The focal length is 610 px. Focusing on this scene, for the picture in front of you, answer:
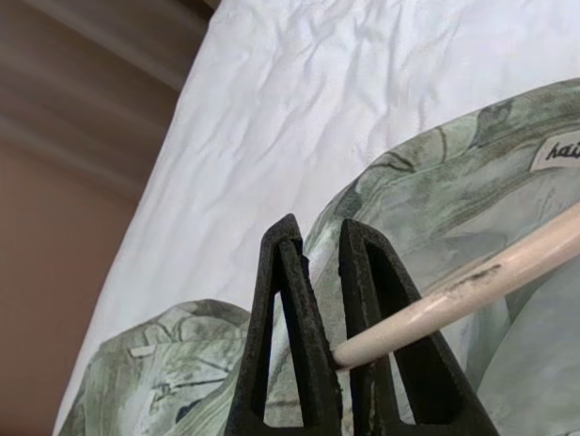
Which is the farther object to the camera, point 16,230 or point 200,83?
point 16,230

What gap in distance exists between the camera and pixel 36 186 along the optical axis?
4.955 feet

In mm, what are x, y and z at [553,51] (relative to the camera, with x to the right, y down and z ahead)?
(201, -126, 473)

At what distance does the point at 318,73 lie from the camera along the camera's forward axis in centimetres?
67.5

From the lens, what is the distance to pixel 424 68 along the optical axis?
1.844 feet

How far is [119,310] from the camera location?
0.85 m

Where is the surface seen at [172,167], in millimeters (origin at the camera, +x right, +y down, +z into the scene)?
(-171, -72, 879)

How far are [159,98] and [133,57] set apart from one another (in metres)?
0.13

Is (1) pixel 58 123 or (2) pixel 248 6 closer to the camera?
(2) pixel 248 6

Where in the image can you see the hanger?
(560, 235)

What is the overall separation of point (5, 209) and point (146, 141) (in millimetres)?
426

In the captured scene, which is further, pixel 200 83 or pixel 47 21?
pixel 47 21

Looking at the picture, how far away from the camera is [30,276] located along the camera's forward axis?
1.51m

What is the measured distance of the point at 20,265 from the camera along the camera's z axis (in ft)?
4.91

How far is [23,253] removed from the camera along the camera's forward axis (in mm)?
1498

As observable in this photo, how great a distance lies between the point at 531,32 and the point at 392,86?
0.13m

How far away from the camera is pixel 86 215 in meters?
1.61

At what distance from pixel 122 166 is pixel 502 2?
1311mm
